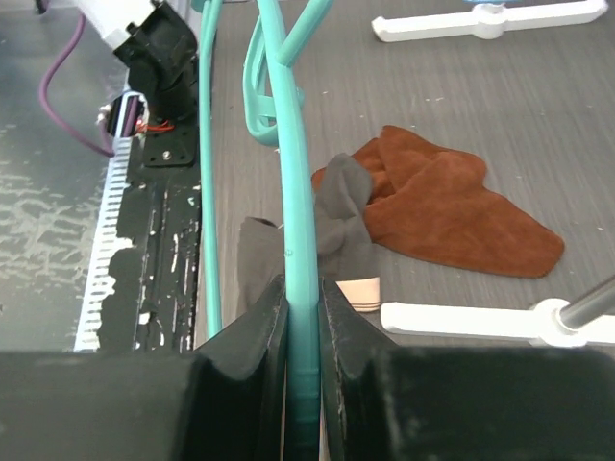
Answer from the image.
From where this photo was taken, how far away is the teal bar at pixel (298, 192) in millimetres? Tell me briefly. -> 121mm or so.
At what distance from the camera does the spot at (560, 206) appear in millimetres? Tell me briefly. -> Somewhere near 521mm.
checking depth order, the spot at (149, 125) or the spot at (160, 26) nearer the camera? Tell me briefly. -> Looks like the spot at (160, 26).
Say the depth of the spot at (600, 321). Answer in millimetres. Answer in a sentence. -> The depth is 434mm.
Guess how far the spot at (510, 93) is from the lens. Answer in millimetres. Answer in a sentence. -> Its depth is about 609mm.
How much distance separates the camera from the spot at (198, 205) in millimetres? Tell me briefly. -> 535mm from the camera.
